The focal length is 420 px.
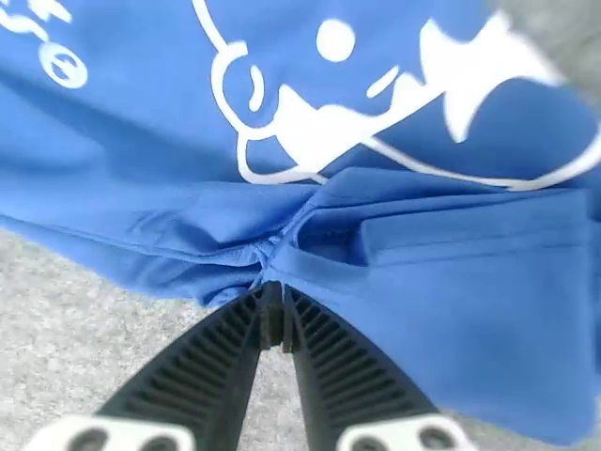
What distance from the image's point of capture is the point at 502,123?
134 mm

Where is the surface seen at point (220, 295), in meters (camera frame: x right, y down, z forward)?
(-0.032, 0.025, 0.153)

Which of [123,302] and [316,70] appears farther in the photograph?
[123,302]

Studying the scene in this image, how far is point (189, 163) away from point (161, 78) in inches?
1.07

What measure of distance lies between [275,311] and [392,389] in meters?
0.042

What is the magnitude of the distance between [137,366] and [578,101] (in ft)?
0.648

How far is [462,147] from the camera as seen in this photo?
0.445 ft

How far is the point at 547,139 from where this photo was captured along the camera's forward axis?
134 millimetres

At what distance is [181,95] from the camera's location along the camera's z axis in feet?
0.438

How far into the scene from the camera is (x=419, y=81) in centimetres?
13.1

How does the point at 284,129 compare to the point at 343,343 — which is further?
the point at 284,129

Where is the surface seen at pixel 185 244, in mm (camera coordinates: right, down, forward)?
(-41, 6, 141)

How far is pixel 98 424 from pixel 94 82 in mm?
102

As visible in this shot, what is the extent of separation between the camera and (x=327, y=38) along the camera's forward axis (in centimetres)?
12.6

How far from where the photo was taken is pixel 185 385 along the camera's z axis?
0.289 ft

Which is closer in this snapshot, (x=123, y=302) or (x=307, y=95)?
(x=307, y=95)

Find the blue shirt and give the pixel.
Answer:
[423,309]

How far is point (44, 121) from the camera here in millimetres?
131
